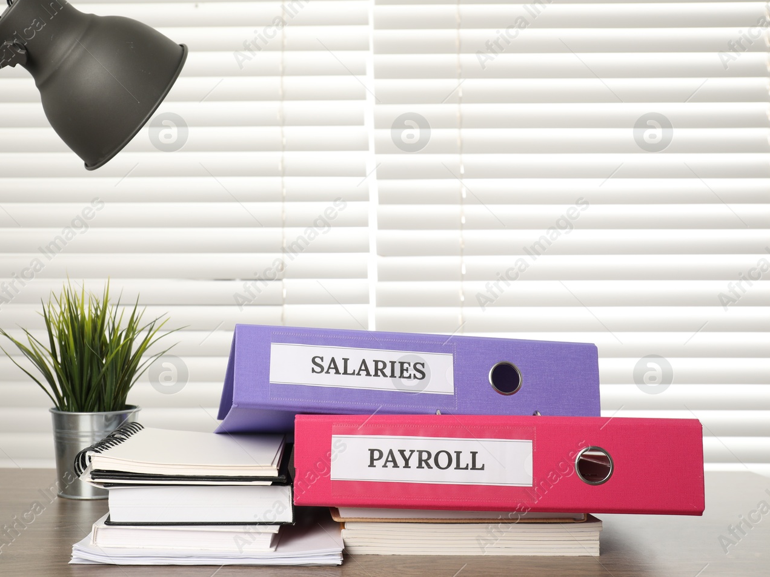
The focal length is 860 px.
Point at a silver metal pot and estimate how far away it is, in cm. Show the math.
Pixel: (79, 439)
Edge pixels: (60, 496), (96, 412)
Span in pixels = sqrt((96 - 60)**2 + (496 - 412)**2) = 91 px
True span ~ 8.8 cm
Depth = focal length * true span / span in pixels = 860 * 8.8 / 91 = 83.2 cm
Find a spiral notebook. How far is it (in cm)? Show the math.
Pixel: (183, 457)
Edge pixels: (77, 457), (288, 457)
Span in pixels = 288 - 77 = 211 px
True span ~ 16.4 cm
Depth = focal length * true span / span in pixels = 860 * 16.4 / 211 = 66.8 cm
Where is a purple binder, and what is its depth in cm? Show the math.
Pixel: (400, 376)
Edge pixels: (225, 379), (598, 376)
Span in pixels = sqrt((598 - 225)**2 + (379 - 376)**2) = 373 px
True span ~ 30.3 cm
Depth = focal length * true span / span in pixels = 860 * 30.3 / 373 = 69.9 cm
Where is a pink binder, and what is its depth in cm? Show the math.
Pixel: (501, 462)
Edge pixels: (294, 459), (701, 468)
Span in pixels = sqrt((701 - 294)**2 + (468 - 459)**2) = 407 px
True span ~ 30.4 cm
Depth = focal length * true span / span in pixels = 860 * 30.4 / 407 = 64.2 cm
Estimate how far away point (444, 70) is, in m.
1.173
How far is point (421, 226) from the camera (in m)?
1.157
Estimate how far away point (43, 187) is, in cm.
116.5
